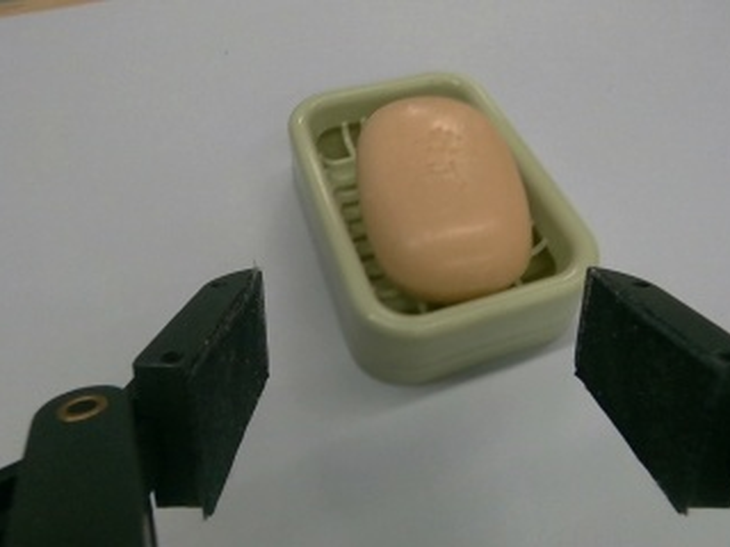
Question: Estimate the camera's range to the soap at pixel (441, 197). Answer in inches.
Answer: Approximately 6.2 in.

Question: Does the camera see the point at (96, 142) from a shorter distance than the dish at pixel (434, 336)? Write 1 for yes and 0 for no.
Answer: 0

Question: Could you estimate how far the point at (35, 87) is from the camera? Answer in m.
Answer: Maybe 0.267 m.

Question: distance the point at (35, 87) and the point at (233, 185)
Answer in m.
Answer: Roughly 0.142 m.

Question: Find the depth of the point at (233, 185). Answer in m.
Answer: Depth: 0.223 m.

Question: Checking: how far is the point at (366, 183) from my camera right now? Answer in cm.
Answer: The point at (366, 183) sits about 16.9 cm away.

